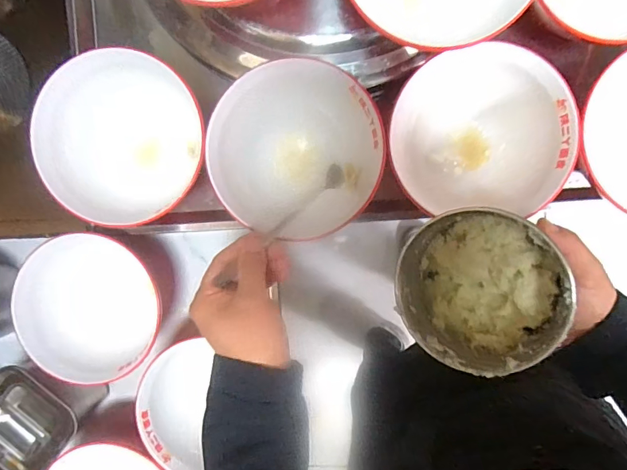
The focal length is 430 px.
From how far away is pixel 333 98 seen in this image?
1.466 feet

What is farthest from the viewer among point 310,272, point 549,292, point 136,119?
point 310,272

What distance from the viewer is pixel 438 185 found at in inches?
18.33

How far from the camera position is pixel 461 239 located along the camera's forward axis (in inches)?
14.27

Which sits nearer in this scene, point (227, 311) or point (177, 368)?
point (227, 311)

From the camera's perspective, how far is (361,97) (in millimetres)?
409

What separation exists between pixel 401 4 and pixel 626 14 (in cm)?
24.5

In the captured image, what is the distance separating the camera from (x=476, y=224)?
0.345 metres

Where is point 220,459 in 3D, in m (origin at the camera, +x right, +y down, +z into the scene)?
(-0.070, 0.169, 0.320)

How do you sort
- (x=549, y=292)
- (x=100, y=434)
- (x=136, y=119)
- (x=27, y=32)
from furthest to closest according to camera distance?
(x=100, y=434) > (x=27, y=32) > (x=136, y=119) > (x=549, y=292)

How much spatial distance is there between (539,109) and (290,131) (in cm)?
25.8

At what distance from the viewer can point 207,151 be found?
0.420 metres

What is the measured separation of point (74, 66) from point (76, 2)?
12.3cm

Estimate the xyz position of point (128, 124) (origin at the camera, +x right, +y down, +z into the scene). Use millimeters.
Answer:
(-201, -120, 462)

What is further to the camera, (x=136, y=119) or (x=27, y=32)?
(x=27, y=32)

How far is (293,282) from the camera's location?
4.080 feet

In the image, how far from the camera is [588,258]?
32.7 centimetres

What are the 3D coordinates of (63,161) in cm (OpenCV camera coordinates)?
(-25.4, -7.5, 43.3)

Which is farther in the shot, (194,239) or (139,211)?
(194,239)

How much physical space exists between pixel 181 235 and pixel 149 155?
131 mm

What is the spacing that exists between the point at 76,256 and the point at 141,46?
266mm

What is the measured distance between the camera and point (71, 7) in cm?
48.5

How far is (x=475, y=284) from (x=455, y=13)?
0.260m
